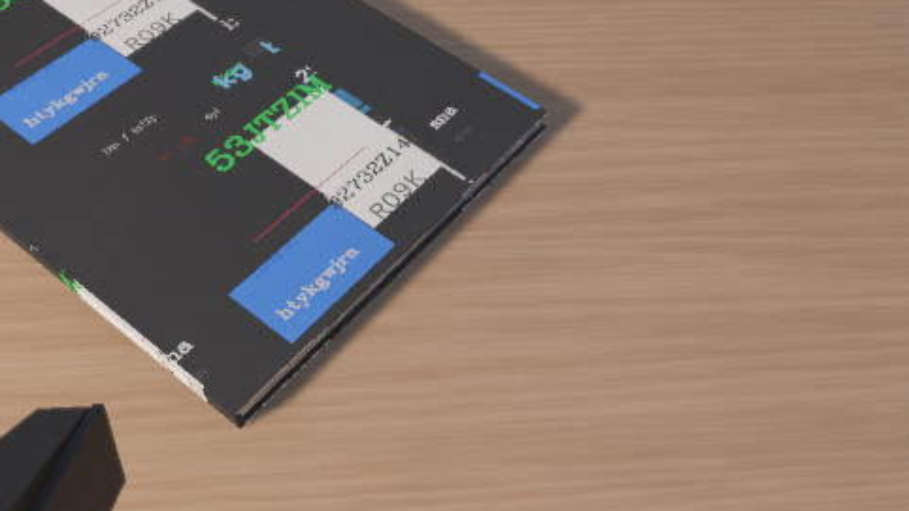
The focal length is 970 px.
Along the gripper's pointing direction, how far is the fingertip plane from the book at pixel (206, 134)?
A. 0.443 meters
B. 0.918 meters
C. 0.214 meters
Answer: C
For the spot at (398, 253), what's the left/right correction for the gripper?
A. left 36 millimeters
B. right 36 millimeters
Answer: A
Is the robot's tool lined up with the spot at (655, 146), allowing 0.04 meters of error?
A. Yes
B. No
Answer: B
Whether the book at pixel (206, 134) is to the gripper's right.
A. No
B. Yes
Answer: A
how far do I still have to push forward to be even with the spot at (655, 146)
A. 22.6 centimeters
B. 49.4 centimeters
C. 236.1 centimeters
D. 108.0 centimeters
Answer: A
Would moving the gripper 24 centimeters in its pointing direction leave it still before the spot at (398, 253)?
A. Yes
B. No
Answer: B
